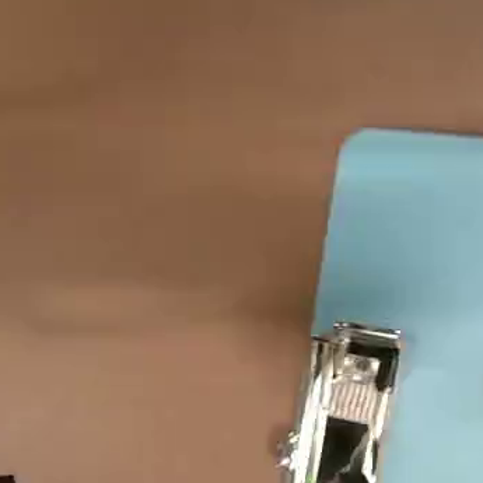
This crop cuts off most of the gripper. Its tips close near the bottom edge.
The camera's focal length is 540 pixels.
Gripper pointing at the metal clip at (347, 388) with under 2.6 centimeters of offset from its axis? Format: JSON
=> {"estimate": false}
